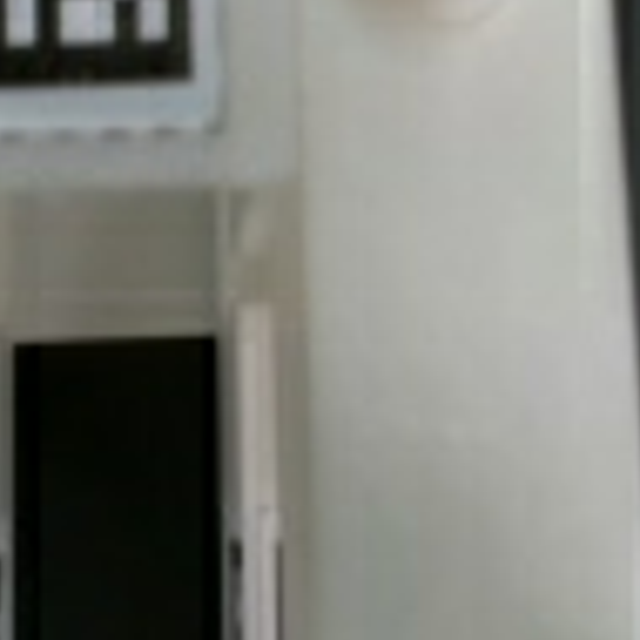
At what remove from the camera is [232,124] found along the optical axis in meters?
0.09

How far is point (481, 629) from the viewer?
91mm

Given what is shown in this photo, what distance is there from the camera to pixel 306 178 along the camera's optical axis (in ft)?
0.30

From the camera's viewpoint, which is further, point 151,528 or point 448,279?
point 151,528

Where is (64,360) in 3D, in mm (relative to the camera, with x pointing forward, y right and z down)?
(201, -49, 5)

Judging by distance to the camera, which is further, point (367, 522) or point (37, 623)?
point (37, 623)

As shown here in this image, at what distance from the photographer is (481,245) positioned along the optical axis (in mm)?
92

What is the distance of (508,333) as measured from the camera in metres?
0.09

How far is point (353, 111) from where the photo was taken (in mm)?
92

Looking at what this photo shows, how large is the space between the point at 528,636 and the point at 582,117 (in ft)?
0.08

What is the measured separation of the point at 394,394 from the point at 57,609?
0.436ft

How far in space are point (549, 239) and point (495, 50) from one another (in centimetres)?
1.0

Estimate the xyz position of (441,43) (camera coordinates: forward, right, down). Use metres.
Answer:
(0.093, 0.011, -0.014)

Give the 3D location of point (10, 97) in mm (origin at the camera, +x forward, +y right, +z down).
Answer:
(87, -26, -10)

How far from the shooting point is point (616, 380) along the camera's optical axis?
0.306 feet

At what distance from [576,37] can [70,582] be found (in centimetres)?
13.9

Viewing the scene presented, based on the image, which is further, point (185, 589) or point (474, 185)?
point (185, 589)

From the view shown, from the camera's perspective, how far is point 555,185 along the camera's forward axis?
9.4 centimetres

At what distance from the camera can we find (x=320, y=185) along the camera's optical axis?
0.09m
